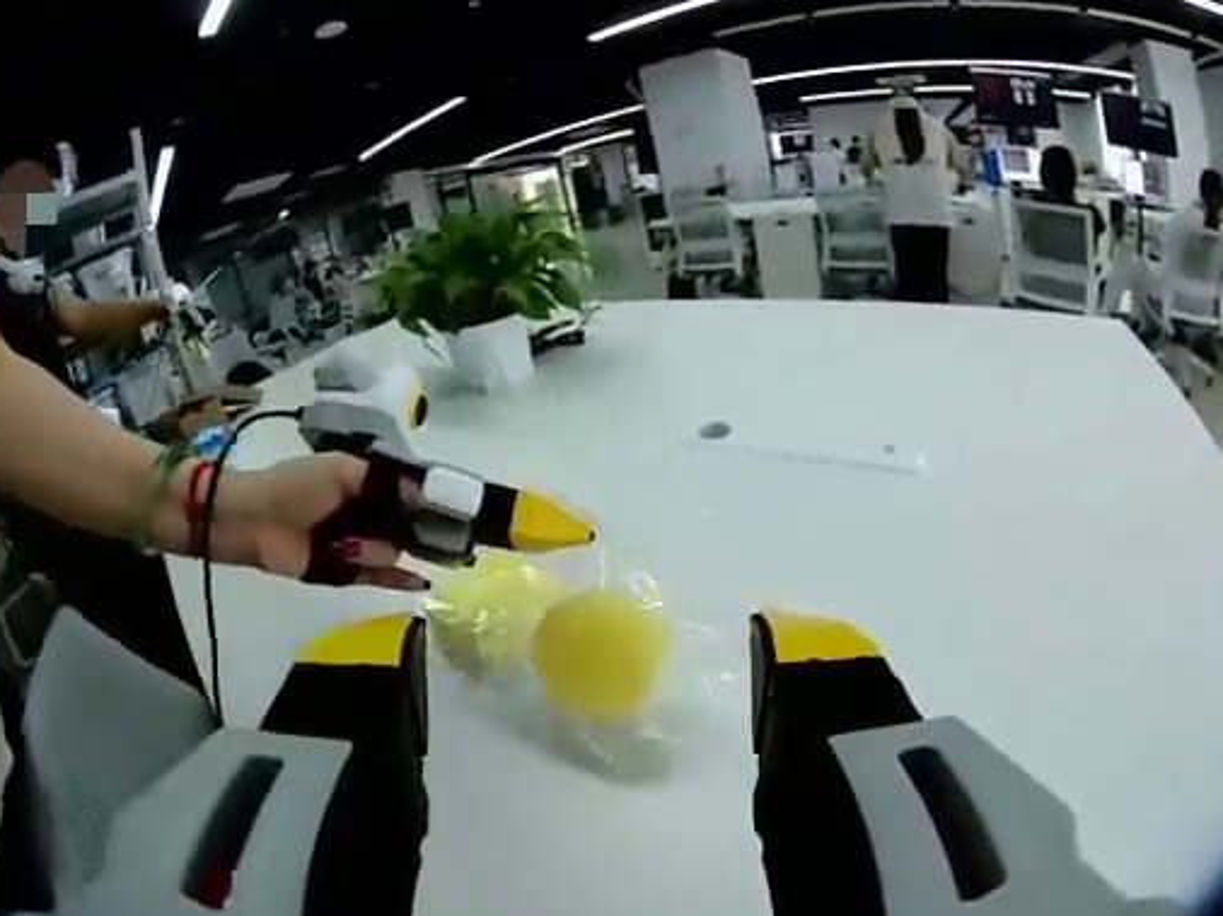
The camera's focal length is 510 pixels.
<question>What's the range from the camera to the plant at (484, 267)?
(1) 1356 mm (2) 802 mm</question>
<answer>2</answer>
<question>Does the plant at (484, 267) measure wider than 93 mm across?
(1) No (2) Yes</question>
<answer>2</answer>
